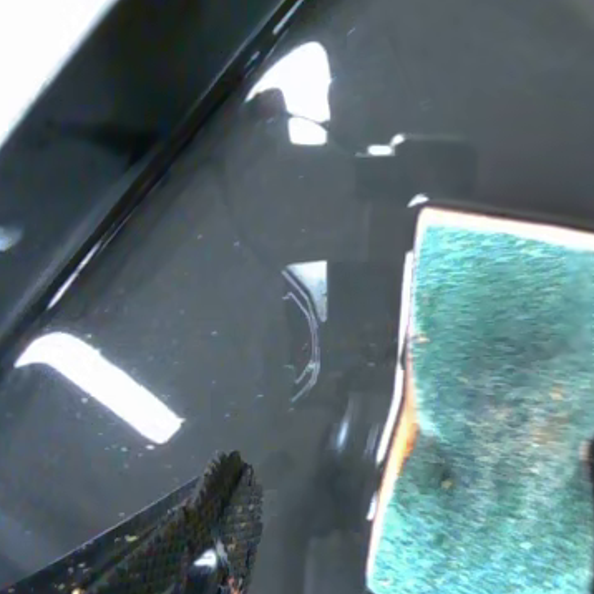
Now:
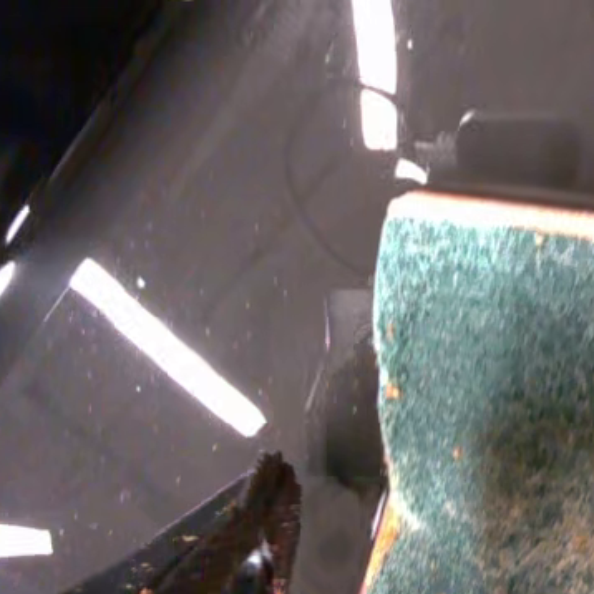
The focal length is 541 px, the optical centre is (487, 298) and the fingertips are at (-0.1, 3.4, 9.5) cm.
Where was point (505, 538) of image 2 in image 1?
[494, 435]
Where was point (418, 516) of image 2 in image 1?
[434, 426]
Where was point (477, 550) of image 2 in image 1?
[475, 444]
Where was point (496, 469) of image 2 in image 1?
[489, 388]
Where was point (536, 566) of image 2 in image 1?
[513, 453]
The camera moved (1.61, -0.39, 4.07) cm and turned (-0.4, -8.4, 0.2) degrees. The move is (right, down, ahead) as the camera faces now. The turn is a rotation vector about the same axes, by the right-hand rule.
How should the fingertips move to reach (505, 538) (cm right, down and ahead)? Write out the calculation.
Same point in image 1: (494, 435)
Lens distortion: small
Corrected for the turn = (494, 435) rotated by (0.4, 8.4, -0.2) degrees = (574, 433)
Disparity in y = 433 - 538 = -105 px
Pixels from centre = 433 - 298 = 135 px
Depth = (focal length * move down - pixels from centre * move ahead) / disparity = (541 * (-0.39) - 135 * 4.07) / (-105) = (-210.99 - 549.45) / (-105) = -760.44 / (-105) = 7.2 cm
Right of the camera = (x - centre x) * depth / focal length = (505 - 487) * 7.2 / 541 = 0.2 cm
Down from the camera = (y - centre y) * depth / focal length = (538 - 298) * 7.2 / 541 = 3.2 cm
From the fingertips = (right, down, depth) - fingertips = (0.2, 3.2, 7.2) - (-0.1, 3.4, 9.5) = (0.3, -0.2, -2.3) cm
Is that point where the fingertips would close? maybe
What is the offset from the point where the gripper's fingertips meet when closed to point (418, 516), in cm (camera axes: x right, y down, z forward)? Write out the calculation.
Same point in image 1: (434, 426)
Lens distortion: small
Corrected for the turn = (434, 426) rotated by (0.4, 8.4, -0.2) degrees = (514, 422)
Disparity in x = 514 - 418 = 96 px
Pixels from centre = 514 - 487 = 27 px
Depth = (focal length * move right - pixels from centre * move ahead) / disparity = (541 * 1.61 - 27 * 4.07) / 96 = (871.01 - 109.89) / 96 = 761.12 / 96 = 7.9 cm
Right of the camera = (x - centre x) * depth / focal length = (418 - 487) * 7.9 / 541 = -1.0 cm
Down from the camera = (y - centre y) * depth / focal length = (516 - 298) * 7.9 / 541 = 3.2 cm
From the fingertips = (right, down, depth) - fingertips = (-1.0, 3.2, 7.9) - (-0.1, 3.4, 9.5) = (-0.9, -0.2, -1.6) cm
Is that point where the fingertips would close? yes
